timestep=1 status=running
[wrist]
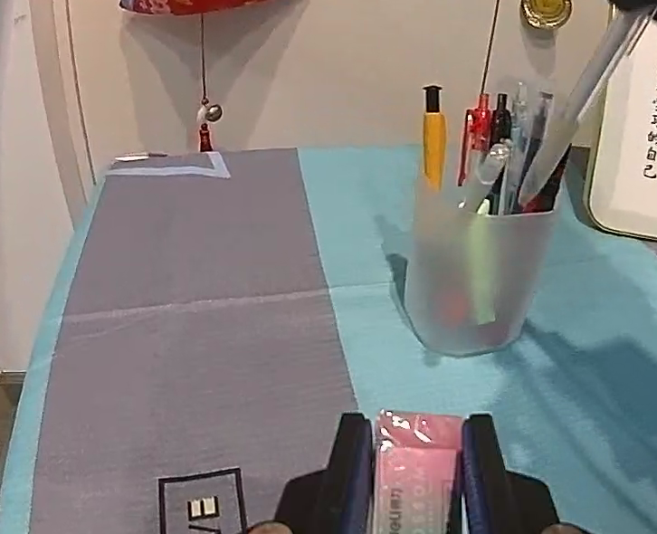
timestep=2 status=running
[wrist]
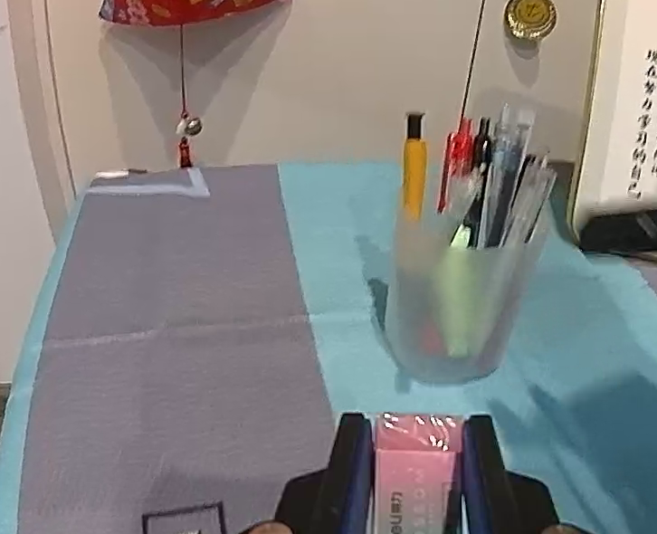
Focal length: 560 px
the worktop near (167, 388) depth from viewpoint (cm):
29
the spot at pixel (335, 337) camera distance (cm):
32
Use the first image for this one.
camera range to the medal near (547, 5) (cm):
60
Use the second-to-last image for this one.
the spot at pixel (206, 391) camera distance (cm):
28
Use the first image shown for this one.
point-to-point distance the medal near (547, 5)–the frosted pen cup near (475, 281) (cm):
51
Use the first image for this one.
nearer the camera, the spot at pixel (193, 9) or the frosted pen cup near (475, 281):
frosted pen cup near (475, 281)
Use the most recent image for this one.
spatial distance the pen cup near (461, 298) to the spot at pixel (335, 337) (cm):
9
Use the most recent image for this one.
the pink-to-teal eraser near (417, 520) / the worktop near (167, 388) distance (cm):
21
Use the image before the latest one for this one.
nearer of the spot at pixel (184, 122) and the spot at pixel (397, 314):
spot at pixel (397, 314)
